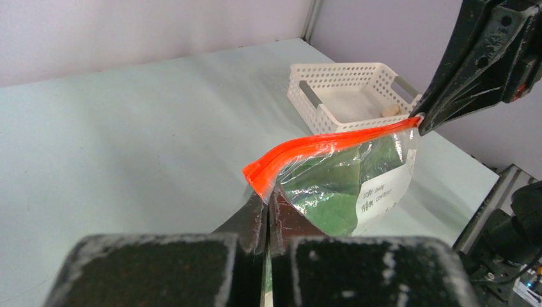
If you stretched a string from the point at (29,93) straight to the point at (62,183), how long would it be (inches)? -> My estimate is 9.3 inches.
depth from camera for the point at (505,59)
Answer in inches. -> About 9.0 inches.
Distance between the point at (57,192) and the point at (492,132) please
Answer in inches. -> Roughly 36.1 inches.
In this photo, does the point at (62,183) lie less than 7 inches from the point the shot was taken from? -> nope
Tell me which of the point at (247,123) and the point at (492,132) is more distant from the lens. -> It would be the point at (492,132).
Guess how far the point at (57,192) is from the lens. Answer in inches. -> Looks like 15.1 inches.
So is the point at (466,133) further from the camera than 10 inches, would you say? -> yep
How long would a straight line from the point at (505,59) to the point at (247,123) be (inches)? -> The distance is about 16.8 inches.
